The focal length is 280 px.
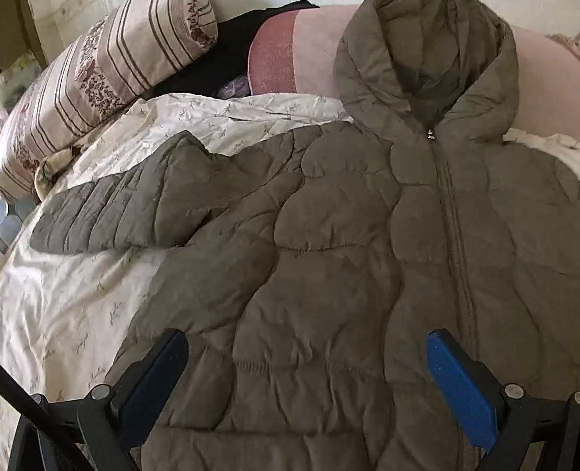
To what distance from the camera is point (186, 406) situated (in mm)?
145

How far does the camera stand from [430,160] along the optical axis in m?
0.287

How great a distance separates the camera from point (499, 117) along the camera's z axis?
28.6 centimetres

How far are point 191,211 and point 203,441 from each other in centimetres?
19.6

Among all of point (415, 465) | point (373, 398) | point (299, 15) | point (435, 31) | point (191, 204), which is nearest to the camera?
point (415, 465)

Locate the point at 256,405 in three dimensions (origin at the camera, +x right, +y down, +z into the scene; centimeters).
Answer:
(-2.1, 10.1, 14.5)

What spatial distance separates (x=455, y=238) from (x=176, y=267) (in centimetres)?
24.1

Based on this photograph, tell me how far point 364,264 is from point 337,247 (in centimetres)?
2.7

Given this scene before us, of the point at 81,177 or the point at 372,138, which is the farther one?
the point at 81,177

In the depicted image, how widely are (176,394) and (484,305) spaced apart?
0.728ft

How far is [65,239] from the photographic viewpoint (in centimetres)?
31.9

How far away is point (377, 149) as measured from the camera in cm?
30.3

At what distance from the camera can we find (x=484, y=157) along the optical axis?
0.278 meters

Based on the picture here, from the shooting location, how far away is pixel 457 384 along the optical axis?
72mm

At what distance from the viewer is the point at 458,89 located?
1.088 ft

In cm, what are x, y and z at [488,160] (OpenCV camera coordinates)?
(24.1, -9.6, 27.4)

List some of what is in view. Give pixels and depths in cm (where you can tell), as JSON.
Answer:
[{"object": "pink bolster", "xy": [551, 82]}, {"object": "white sheet", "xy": [68, 309]}, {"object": "striped floral cushion", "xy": [109, 77], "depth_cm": 41.9}, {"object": "olive quilted hooded jacket", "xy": [337, 263], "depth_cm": 20.8}]

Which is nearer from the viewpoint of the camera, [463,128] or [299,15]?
[463,128]
